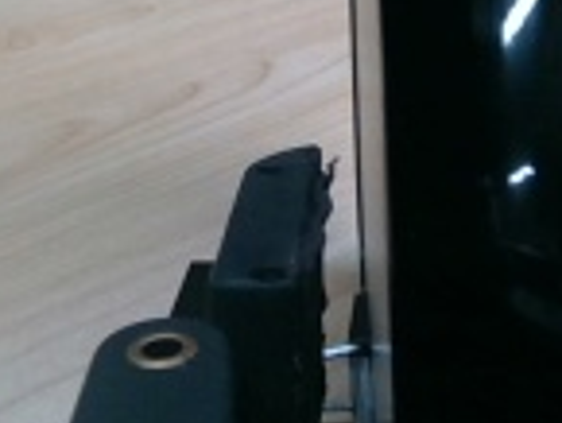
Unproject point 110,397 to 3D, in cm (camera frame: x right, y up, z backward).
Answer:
(-1.3, -1.4, -6.6)

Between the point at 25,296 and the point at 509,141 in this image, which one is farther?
the point at 25,296

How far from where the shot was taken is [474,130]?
0.062 m

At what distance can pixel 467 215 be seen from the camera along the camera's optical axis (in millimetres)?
63

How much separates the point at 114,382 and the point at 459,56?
0.121 ft

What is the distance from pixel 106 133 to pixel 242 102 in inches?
2.09

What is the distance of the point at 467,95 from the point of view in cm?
6.2

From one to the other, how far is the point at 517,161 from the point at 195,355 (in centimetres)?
3.1

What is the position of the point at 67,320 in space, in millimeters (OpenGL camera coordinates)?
(-59, -30, -243)

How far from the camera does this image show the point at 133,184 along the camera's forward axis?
28.4cm

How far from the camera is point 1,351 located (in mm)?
234

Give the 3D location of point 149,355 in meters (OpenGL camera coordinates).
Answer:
(-0.011, -0.012, -0.073)

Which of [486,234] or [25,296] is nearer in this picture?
[486,234]

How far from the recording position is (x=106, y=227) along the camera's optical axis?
10.62 inches

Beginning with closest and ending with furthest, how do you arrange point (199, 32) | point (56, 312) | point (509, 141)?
point (509, 141) → point (56, 312) → point (199, 32)

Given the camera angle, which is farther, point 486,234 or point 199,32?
point 199,32

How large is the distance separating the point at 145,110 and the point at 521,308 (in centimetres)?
26.2

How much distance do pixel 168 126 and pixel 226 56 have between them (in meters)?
0.052

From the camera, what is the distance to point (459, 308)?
65 millimetres

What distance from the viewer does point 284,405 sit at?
7.8 centimetres

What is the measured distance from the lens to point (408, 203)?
64 mm

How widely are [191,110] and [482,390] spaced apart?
0.260m

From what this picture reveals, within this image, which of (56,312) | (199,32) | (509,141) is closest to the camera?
(509,141)
